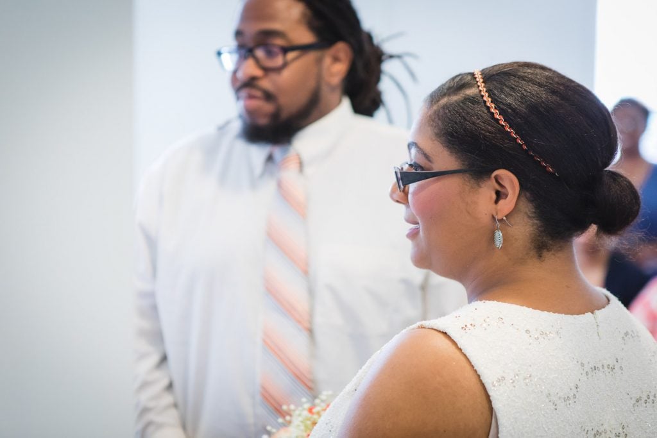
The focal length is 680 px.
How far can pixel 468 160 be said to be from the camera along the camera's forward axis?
1.17 metres

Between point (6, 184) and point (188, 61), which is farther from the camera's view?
point (188, 61)

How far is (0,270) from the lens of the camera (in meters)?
1.03

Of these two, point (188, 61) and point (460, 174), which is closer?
point (460, 174)

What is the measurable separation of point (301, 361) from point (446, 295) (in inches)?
19.3

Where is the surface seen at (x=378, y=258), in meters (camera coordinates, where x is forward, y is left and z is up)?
(2.13, -0.16, -0.13)

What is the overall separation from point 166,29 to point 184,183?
3.44 feet

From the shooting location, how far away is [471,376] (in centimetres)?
96

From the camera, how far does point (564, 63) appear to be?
3.06m

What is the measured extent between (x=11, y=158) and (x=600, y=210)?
3.20 feet

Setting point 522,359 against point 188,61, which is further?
point 188,61

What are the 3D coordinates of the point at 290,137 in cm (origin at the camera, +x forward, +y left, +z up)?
(223, 12, 27)

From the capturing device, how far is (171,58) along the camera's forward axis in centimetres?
298

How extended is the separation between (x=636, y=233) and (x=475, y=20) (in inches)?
83.6

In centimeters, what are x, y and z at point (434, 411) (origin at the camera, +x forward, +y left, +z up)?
(95, -15, -27)

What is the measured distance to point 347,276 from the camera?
6.88 ft

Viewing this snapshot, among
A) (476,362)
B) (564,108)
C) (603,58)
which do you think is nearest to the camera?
(476,362)

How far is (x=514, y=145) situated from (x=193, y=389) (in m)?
1.37

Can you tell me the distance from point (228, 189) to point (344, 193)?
1.24 feet

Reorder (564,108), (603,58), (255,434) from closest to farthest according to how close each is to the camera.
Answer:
(564,108) → (255,434) → (603,58)

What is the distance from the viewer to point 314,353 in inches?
81.5

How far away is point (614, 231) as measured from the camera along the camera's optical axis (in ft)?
4.10

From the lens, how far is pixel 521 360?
1.00m
